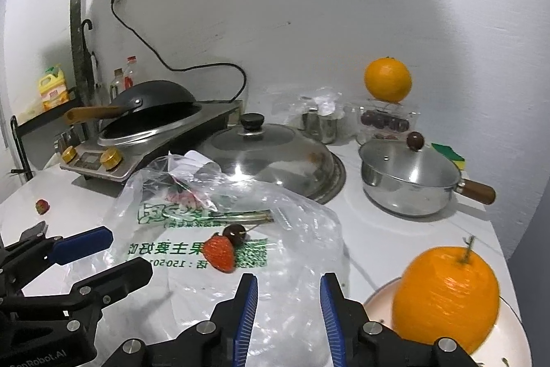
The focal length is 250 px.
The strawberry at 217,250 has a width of 4.2 cm.
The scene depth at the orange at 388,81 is 38.3 cm.
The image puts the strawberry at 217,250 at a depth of 25.8 cm.
